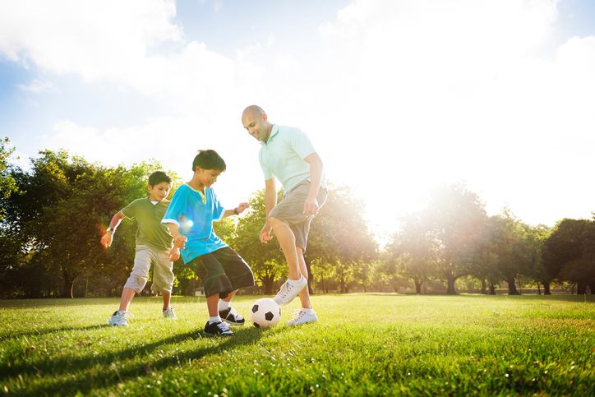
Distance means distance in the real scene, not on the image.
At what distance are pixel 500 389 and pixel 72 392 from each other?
99.1 inches

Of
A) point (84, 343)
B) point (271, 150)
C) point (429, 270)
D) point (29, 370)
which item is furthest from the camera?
point (429, 270)

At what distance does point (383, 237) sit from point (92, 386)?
133ft

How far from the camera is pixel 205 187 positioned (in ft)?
17.4

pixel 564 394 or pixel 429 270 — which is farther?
pixel 429 270

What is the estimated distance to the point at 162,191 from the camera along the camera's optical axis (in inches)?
270

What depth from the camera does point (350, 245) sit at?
34.2m

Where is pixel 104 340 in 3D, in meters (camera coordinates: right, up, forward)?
(-2.06, -1.52, 3.68)

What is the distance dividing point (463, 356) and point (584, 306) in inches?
436

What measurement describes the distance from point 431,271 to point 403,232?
21.7 feet

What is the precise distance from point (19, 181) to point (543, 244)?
63.0 metres

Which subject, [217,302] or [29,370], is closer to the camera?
[29,370]

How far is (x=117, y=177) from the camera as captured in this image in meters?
30.4

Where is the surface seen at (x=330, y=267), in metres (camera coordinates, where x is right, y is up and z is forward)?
(3.91, -8.12, 40.50)

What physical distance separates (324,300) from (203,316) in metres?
10.1

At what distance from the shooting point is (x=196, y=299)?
2014 cm

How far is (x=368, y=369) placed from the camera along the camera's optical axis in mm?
2395

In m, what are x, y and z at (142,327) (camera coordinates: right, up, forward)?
(-2.17, -1.81, 4.82)

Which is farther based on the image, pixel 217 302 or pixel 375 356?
pixel 217 302

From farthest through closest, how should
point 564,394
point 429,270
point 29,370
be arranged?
point 429,270, point 29,370, point 564,394

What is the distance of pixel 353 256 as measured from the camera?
3434 cm

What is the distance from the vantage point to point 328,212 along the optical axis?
3469 centimetres

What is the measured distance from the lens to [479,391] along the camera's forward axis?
2.02m
